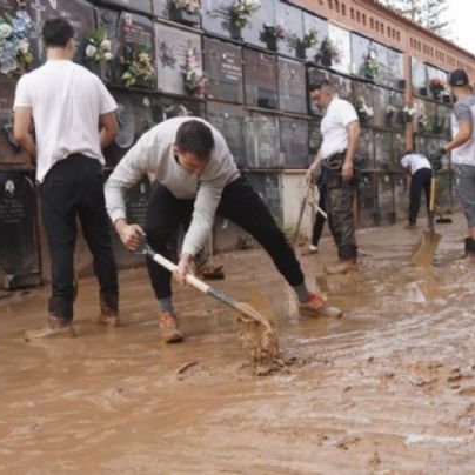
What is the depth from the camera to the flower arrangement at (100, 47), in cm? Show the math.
Opposite edges: (98, 29), (98, 61)
Physical size across the view: about 31.7 cm
Size in pixels = 61 - 29 = 32 px
Focal length: about 710 px
Depth = focal length * physical size / size in pixels = 710 * 31.7 / 32 = 703.3 cm
